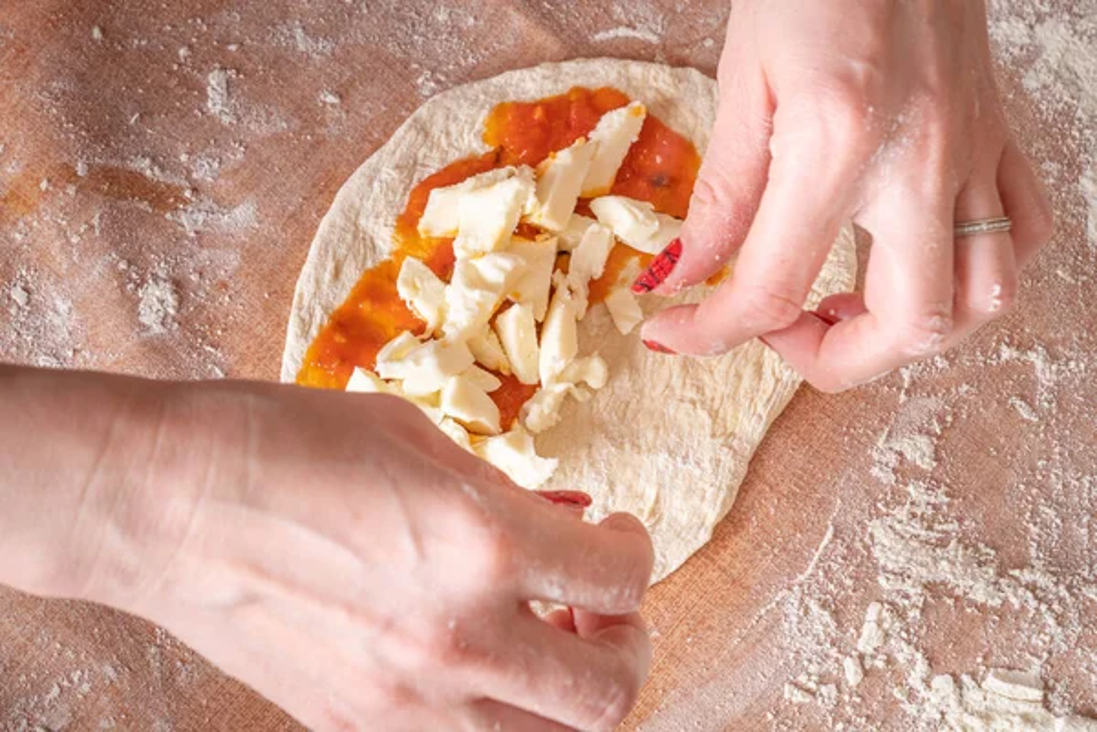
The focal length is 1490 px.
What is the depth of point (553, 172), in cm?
54.9
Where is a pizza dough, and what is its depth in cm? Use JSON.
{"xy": [649, 394], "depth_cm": 56.7}
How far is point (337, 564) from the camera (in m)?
0.402
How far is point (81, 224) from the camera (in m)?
0.581
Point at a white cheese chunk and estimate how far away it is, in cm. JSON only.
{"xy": [450, 204], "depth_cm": 55.3}
